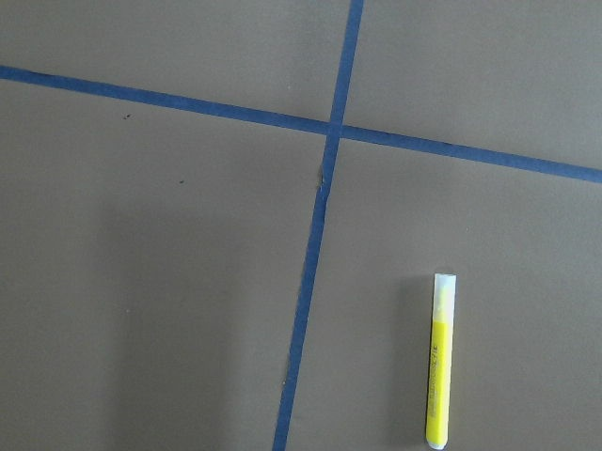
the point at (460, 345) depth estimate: 34 cm
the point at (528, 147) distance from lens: 34 cm
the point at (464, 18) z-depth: 34 cm
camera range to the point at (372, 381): 34 cm
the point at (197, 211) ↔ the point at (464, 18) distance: 26 cm
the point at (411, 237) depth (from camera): 34 cm
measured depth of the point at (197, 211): 34 cm
